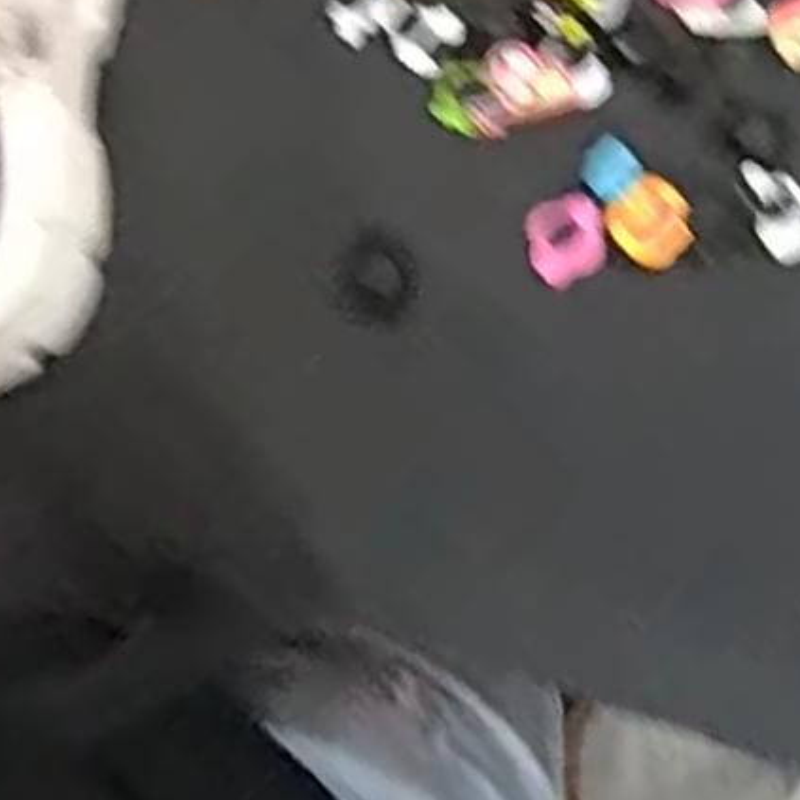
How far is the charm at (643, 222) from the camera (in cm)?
40.8
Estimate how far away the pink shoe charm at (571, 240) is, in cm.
41.1
